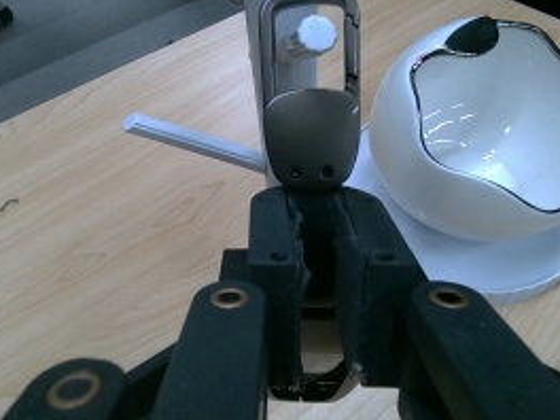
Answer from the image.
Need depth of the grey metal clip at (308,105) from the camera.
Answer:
Around 10.3 cm.
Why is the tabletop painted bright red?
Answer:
It isn't red; it's a light wood colour.
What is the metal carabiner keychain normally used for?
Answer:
It is used to hold keys and clip them onto something like a bag or belt loop.
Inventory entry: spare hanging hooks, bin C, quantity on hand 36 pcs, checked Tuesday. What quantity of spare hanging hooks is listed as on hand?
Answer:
The entry lists 36 pcs on hand.
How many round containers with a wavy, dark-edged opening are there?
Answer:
Just one.
